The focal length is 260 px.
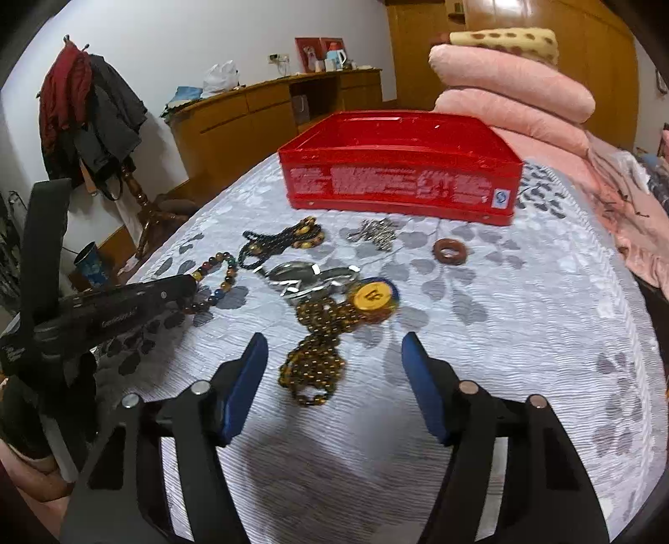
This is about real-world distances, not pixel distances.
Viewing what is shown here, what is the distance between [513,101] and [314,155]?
887mm

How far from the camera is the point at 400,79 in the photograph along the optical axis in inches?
117.57

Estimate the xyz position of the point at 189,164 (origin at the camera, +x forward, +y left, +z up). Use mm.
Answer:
(1480, 1032, 778)

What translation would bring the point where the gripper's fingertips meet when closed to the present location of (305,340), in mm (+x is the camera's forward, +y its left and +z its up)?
(20, 19, -3)

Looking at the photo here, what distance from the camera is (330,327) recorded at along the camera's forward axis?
153 mm

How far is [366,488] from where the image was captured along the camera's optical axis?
9.0 cm

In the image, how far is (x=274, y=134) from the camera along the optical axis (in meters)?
1.574

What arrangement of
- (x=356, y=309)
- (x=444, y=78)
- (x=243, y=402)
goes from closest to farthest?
(x=243, y=402), (x=356, y=309), (x=444, y=78)

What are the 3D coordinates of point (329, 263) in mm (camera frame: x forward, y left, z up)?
(205, 5, 9)

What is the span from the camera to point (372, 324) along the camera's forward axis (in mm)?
159

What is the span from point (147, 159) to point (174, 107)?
464 millimetres

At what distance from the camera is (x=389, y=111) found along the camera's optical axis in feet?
1.161

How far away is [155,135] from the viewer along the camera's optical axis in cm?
126.3

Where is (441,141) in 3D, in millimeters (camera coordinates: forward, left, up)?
(361, -176, 222)

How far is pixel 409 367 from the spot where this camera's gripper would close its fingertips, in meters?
0.041

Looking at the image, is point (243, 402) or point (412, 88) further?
point (412, 88)

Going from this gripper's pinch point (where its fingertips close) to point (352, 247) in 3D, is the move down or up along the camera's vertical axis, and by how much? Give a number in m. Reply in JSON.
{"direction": "up", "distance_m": 0.059}

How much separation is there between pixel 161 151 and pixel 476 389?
2.036m

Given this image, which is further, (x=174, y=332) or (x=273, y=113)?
(x=273, y=113)

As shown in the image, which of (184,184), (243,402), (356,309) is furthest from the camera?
(184,184)

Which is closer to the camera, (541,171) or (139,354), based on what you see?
(139,354)

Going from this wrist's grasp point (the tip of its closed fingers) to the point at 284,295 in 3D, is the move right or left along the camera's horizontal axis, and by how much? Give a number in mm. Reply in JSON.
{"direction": "left", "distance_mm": 36}

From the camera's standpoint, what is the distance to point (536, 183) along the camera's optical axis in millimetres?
272

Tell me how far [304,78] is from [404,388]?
81.91 inches

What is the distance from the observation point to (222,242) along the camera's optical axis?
0.819 feet

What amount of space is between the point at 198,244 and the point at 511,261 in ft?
1.013

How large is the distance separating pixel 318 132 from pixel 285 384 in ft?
1.062
